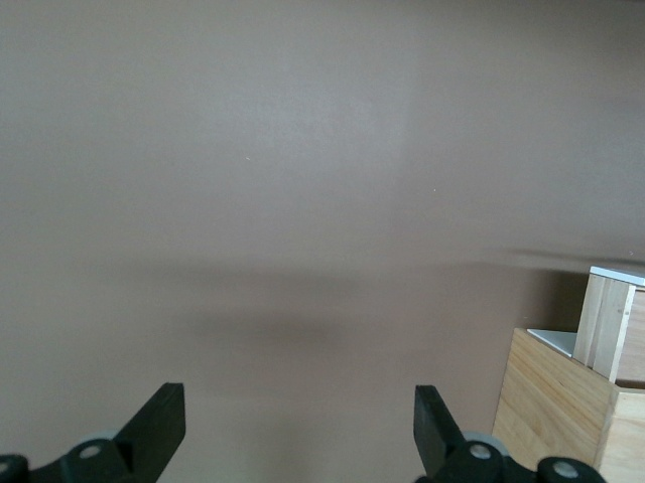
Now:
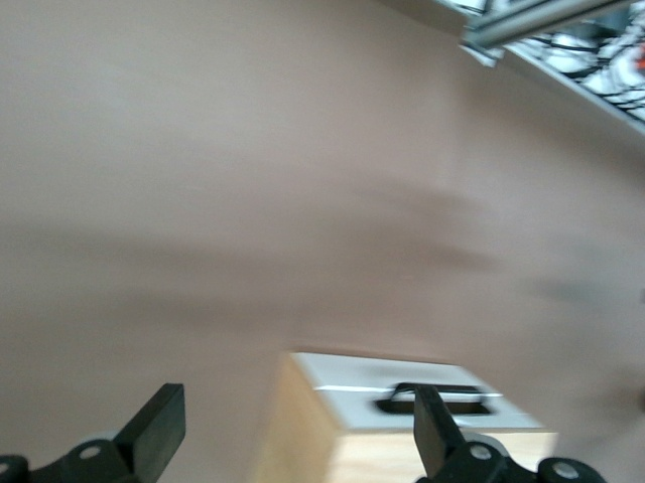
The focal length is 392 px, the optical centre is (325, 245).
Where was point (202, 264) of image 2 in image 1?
[442, 253]
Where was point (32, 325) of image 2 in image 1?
[322, 308]
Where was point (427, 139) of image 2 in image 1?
out of view
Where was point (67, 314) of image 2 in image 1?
[344, 299]
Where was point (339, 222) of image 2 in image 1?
[560, 206]
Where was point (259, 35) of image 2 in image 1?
[481, 49]
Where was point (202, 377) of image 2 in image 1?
[444, 353]
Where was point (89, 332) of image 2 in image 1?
[359, 313]
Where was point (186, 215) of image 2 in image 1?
[429, 212]
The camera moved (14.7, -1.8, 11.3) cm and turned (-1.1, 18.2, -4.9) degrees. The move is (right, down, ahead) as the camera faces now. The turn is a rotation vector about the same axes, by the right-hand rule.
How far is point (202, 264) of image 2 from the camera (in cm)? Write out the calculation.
Match in image 1: (442, 253)
Lens distortion: small
Without the rotation = (442, 253) rotated by (1.1, -18.2, 4.9) degrees = (314, 250)
Disparity in x = 314 - 202 = 112 px
Pixels from centre = 314 - 325 = -11 px
Depth = (focal length · move right - pixels from centre · move ahead) / disparity = (392 · 14.7 - (-11) · 11.3) / 112 = (5762.4 - (-124.3)) / 112 = 5886.7 / 112 = 52.6 cm
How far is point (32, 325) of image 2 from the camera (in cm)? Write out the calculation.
Match in image 1: (322, 308)
Lens distortion: small
Without the rotation = (322, 308) rotated by (1.1, -18.2, 4.9) degrees = (188, 298)
Disparity in x = 188 - 32 = 156 px
Pixels from centre = 188 - 325 = -137 px
Depth = (focal length · move right - pixels from centre · move ahead) / disparity = (392 · 14.7 - (-137) · 11.3) / 156 = (5762.4 - (-1548.1)) / 156 = 7310.5 / 156 = 46.9 cm
